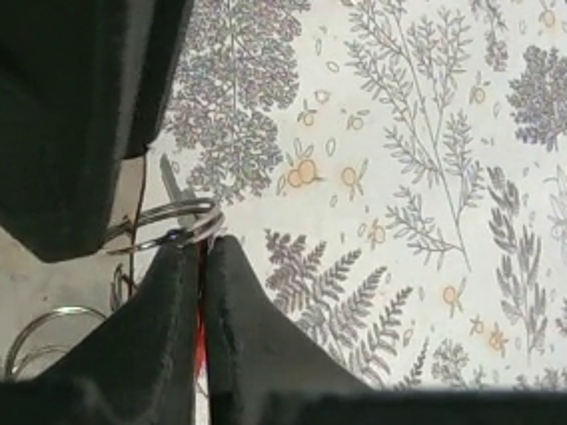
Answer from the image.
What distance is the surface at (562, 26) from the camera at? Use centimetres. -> Around 45.8 centimetres.
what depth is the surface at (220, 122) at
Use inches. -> Around 13.6 inches.
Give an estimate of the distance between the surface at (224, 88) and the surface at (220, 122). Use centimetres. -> Around 1.5 centimetres.
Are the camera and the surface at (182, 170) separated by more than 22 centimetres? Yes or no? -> Yes.
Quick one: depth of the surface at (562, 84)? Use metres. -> Around 0.459 metres.
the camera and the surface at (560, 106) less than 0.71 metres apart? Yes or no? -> Yes.
